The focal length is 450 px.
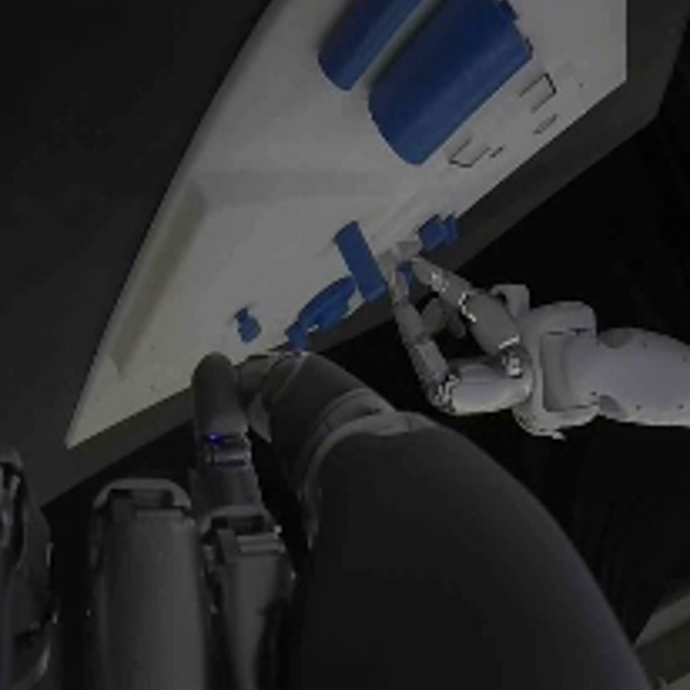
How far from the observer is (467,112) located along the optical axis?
6.22 inches

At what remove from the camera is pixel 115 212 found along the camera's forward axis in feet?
0.47

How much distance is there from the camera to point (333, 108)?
0.17 meters

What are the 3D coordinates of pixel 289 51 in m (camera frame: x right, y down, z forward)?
(-0.015, -0.070, 0.127)

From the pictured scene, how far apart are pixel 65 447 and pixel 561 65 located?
37.5 centimetres

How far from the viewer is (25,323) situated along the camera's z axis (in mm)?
147

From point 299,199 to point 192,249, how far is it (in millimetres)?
54

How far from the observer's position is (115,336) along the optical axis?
19.4 cm

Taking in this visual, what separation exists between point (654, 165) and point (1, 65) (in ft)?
5.17

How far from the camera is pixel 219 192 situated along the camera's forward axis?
6.05 inches

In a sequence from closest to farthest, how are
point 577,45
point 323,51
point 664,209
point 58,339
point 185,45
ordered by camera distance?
point 185,45 → point 323,51 → point 58,339 → point 577,45 → point 664,209

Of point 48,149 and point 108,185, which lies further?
point 108,185

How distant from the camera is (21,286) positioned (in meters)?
0.13

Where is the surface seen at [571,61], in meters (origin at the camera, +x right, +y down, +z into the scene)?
(0.138, -0.146, 0.252)

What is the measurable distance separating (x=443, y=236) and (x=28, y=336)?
0.33m

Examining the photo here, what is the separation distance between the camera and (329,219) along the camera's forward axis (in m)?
0.24

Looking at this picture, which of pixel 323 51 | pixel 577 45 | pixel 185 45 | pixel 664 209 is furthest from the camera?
pixel 664 209

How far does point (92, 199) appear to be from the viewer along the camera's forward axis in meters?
0.13

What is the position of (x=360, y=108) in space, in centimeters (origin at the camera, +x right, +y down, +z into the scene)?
(0.7, -7.6, 17.6)

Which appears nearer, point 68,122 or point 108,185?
point 68,122

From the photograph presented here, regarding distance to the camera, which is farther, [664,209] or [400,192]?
[664,209]

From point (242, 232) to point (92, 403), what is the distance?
0.14 m

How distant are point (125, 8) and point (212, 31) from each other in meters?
0.03
